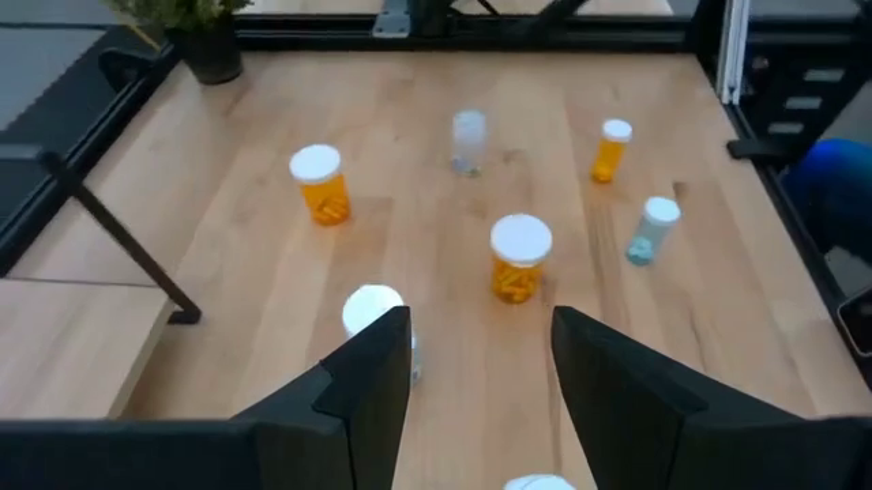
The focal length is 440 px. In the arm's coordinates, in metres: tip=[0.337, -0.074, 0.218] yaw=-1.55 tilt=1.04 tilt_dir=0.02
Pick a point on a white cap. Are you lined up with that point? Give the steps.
White cap: pixel (519, 232)
Where the gripper would land if lowered straight down: below the image
Error right in the image ≈ 0.050 m
Error up in the image ≈ 0.167 m
Image right, in the arm's axes = (cos(yaw), sin(yaw)) = (cos(-1.55), sin(-1.55)) = (0.021, -1.000)
Image up, in the arm's axes = (-sin(yaw), cos(yaw)) = (1.000, 0.021)
Move = error right * image right + error up * image up = 0.050 * (0.021, -1.000) + 0.167 * (1.000, 0.021) = (0.168, -0.046) m
Target = tip + move = (0.337, -0.074) + (0.168, -0.046) = (0.505, -0.120) m
Length of the move = sqrt(0.168^2 + (-0.046)^2) = 0.174 m
Lined up (within 0.02 m)? 0.174 >= 0.02, so no
